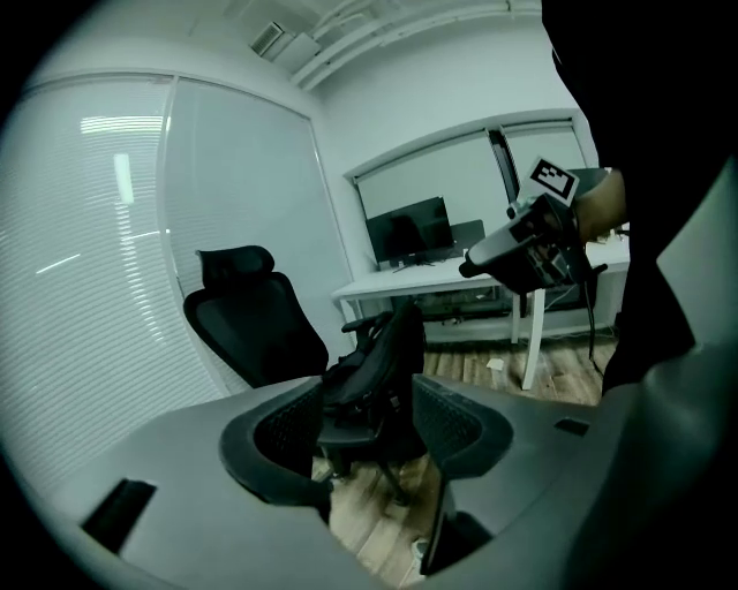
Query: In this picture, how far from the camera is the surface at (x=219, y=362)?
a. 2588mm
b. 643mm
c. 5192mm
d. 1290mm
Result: b
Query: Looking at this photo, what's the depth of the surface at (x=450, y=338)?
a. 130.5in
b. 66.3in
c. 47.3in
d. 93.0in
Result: b
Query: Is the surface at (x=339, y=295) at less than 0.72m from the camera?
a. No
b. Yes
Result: a
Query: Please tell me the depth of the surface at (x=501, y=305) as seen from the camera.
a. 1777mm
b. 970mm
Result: a
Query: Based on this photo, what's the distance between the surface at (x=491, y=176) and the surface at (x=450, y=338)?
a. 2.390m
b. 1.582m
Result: b
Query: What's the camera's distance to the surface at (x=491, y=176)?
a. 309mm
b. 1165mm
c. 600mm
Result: b
